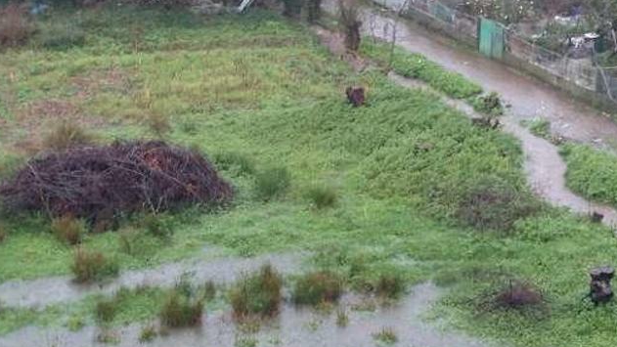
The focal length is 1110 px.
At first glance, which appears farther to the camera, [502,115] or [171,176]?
[502,115]

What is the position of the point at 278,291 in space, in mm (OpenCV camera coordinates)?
(-410, 1603, 14989)

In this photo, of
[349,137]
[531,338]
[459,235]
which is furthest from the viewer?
[349,137]

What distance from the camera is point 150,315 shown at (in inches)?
574

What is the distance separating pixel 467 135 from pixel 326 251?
525cm

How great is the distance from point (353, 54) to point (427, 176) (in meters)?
8.57

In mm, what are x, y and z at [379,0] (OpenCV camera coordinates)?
(2079, -5040, 32159)

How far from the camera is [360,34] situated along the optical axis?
1106 inches

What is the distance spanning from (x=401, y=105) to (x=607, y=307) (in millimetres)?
8609

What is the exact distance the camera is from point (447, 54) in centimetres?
2714

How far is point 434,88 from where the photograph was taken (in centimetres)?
2423

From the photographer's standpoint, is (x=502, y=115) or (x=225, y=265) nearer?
(x=225, y=265)

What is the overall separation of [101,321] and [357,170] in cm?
647

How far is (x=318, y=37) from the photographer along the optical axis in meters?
28.5

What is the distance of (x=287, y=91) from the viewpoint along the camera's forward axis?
79.0ft

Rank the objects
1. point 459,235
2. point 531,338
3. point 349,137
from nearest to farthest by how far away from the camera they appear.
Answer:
point 531,338, point 459,235, point 349,137

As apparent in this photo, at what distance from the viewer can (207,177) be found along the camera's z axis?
713 inches

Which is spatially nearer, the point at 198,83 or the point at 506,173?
the point at 506,173

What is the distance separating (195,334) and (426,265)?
3.73m

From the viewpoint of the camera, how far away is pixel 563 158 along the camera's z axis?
65.4 ft

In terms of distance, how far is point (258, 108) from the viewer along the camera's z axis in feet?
75.6

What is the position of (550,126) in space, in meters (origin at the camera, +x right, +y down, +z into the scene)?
(4.79, -0.93, 21.70)

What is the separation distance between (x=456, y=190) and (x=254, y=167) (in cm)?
366
